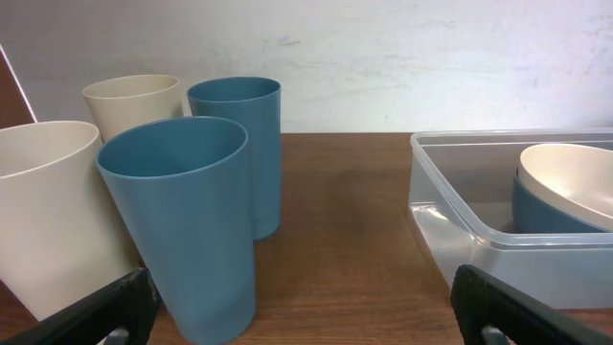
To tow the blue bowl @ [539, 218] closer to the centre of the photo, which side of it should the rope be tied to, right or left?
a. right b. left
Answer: b
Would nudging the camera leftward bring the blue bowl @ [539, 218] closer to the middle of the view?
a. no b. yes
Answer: a
